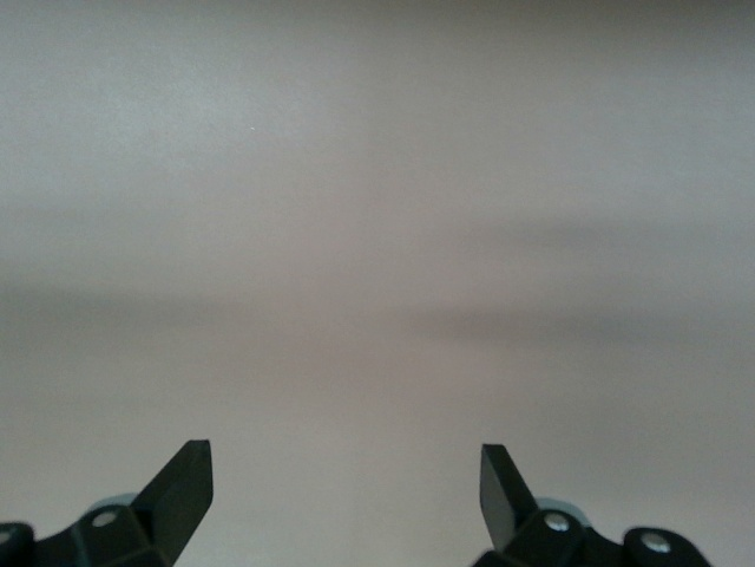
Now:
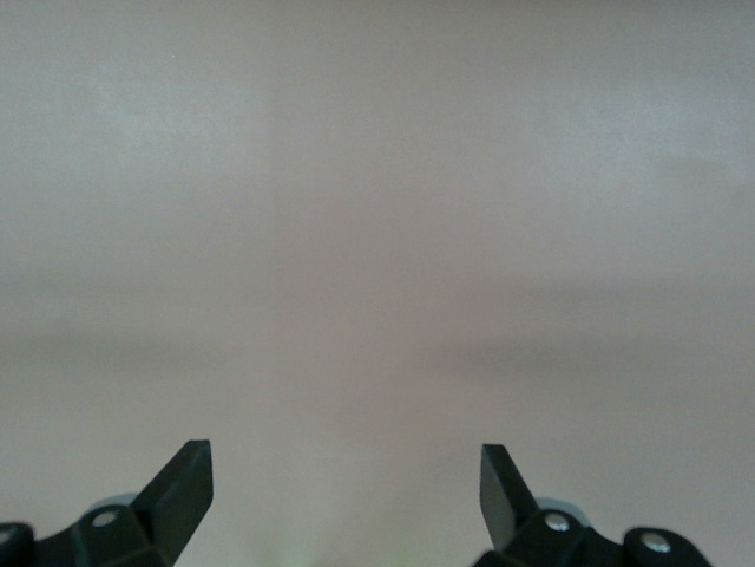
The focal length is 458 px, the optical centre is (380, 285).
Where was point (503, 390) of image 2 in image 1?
[613, 496]
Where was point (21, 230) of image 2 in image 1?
[84, 318]
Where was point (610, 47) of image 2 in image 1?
out of view
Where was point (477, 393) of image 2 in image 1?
[583, 499]
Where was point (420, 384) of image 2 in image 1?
hidden
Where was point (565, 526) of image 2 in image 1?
on the gripper
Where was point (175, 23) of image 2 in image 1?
[259, 90]
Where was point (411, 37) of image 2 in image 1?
[541, 106]
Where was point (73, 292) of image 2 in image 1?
[139, 383]
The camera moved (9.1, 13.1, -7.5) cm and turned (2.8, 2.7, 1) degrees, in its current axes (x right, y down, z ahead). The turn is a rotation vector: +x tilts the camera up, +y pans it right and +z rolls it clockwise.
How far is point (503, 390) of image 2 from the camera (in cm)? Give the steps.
In image 1: (613, 496)
Lens distortion: small
With the camera's turn undone = (613, 496) rotated by (-2.8, -2.7, -1) degrees = (595, 515)
Parallax in y = 515 - 390 = 125 px
Pixels from centre = 515 - 285 = 230 px
Depth = (focal length * move down - pixels from centre * move ahead) / parallax = (458 * 13.1 - 230 * (-7.5)) / 125 = (5999.8 - (-1725)) / 125 = 7724.8 / 125 = 61.8 cm
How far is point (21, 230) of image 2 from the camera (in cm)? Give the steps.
In image 1: (84, 318)
Lens distortion: small
With the camera's turn undone = (84, 318) rotated by (-2.8, -2.7, -1) degrees = (52, 348)
Parallax in y = 348 - 230 = 118 px
Pixels from centre = 348 - 285 = 63 px
Depth = (focal length * move down - pixels from centre * move ahead) / parallax = (458 * 13.1 - 63 * (-7.5)) / 118 = (5999.8 - (-472.5)) / 118 = 6472.3 / 118 = 54.9 cm
